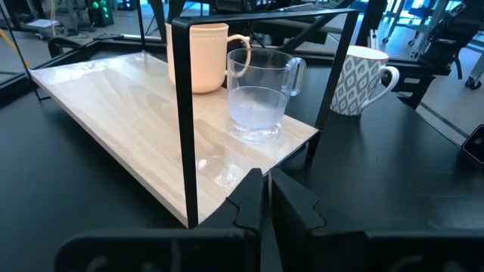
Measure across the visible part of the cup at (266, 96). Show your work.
Physical size ≈ 10.6 cm
Endpoints: (266, 49), (266, 140)
Size in the image = 140 − 49 = 91 px
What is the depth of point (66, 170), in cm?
28.7
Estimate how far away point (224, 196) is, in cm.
21.8
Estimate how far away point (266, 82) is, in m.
0.237
